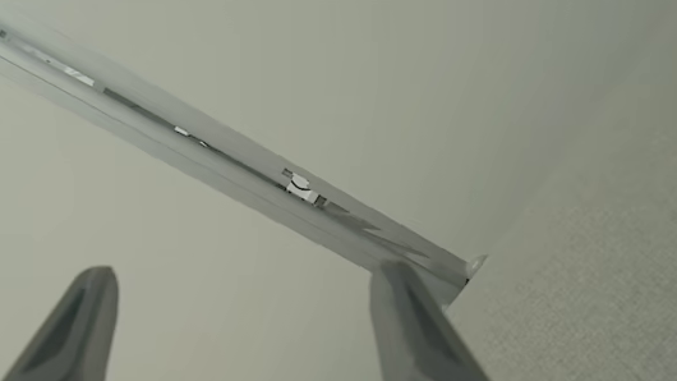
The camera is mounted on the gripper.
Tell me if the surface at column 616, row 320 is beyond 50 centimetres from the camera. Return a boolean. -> false
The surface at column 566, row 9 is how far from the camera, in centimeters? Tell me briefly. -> Roughly 72.0 centimetres.
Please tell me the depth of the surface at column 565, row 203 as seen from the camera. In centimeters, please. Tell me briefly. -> Close to 43.7 centimetres.
